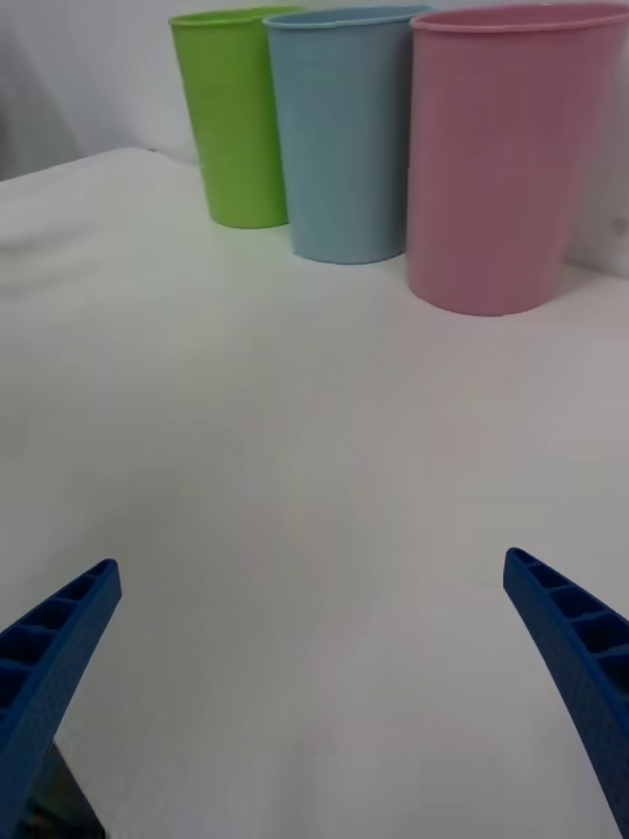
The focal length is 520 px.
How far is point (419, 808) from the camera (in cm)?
20.8
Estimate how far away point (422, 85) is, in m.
0.41
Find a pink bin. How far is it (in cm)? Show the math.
Pixel: (503, 133)
Opposite edges: (410, 156), (587, 159)
Size in the image = √((587 − 410)² + (159 − 156)²) = 177 px
Actual size ≈ 14.2 cm
Distance = focal length × actual size / size in the image = 520 × 14.2 / 177 = 41.7 cm
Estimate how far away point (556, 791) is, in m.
0.21
